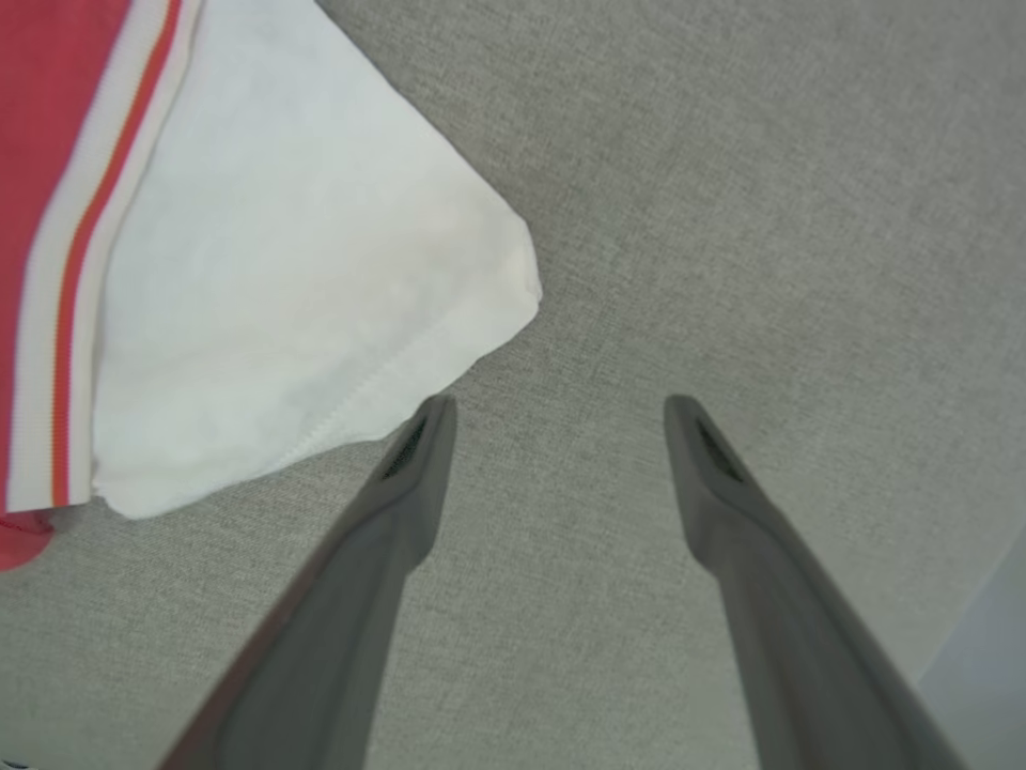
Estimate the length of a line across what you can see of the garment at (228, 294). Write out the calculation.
Real size ≈ 12.7 cm
Endpoints: (94, 424), (417, 113)
Size in the image = √((417 - 94)² + (424 - 113)²) = 448 px
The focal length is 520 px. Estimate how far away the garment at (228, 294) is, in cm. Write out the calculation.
Depth = focal length × real size / size in the image = 520 × 12.7 / 448 = 14.7 cm
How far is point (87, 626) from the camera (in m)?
0.17
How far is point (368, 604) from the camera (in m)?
0.07
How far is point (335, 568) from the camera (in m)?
0.07
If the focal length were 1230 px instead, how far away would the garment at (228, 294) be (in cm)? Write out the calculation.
Depth = focal length × real size / size in the image = 1230 × 12.7 / 448 = 34.9 cm
